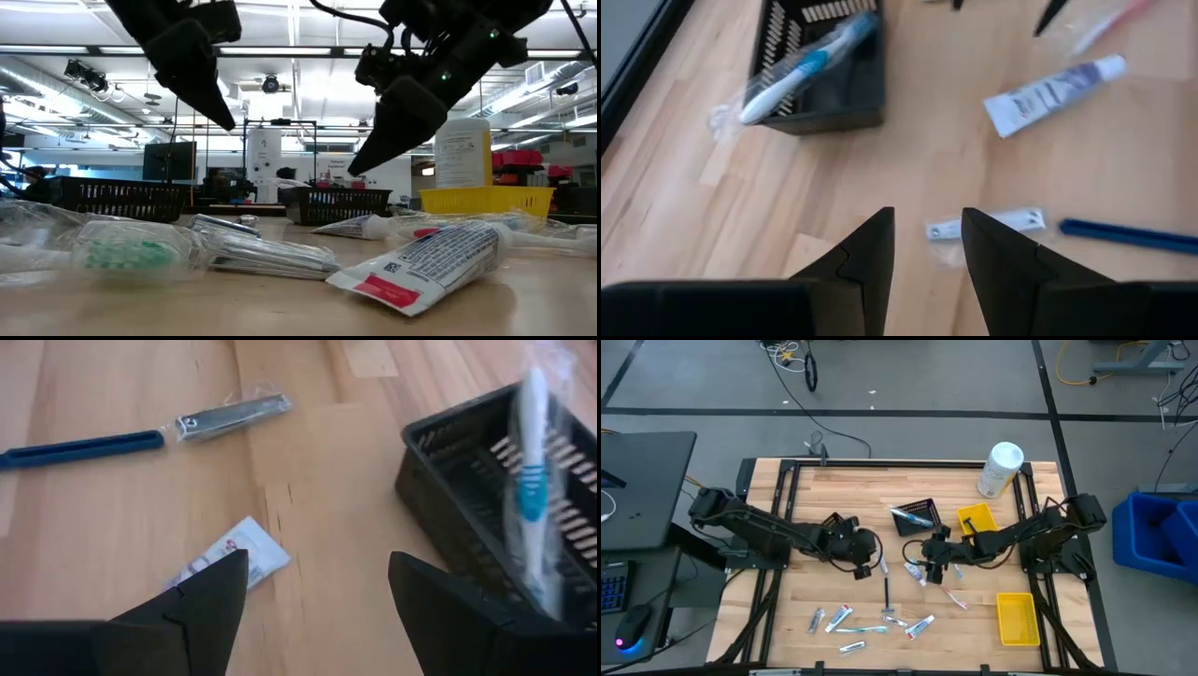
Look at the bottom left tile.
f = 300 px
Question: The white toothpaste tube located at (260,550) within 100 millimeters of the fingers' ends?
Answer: Yep.

